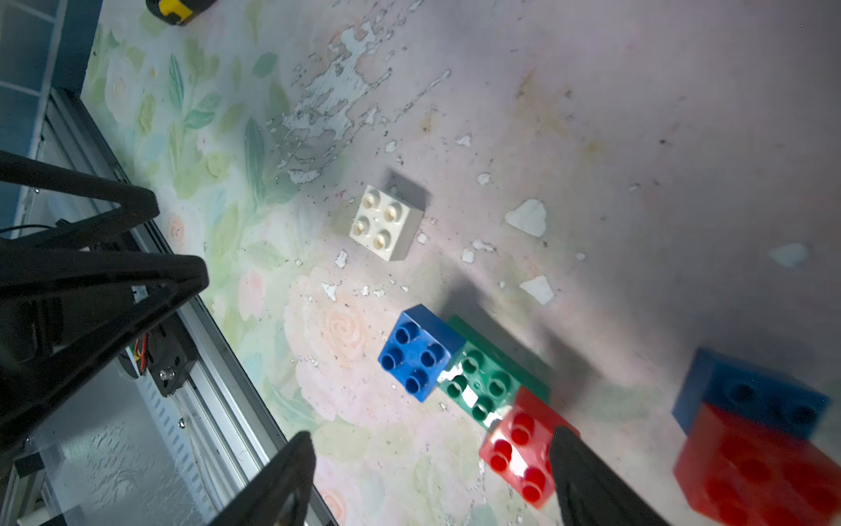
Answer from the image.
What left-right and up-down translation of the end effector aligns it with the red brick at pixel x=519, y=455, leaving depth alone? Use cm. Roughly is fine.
4 cm right / 4 cm down.

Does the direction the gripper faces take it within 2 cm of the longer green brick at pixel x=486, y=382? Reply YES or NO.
NO.

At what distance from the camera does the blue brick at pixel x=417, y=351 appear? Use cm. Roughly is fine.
15 cm.

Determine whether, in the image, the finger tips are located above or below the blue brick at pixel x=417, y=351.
Below.

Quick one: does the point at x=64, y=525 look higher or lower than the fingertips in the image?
Lower.

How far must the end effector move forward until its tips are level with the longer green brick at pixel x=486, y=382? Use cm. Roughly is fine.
5 cm.

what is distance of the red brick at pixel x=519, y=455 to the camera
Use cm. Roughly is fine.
13 cm.

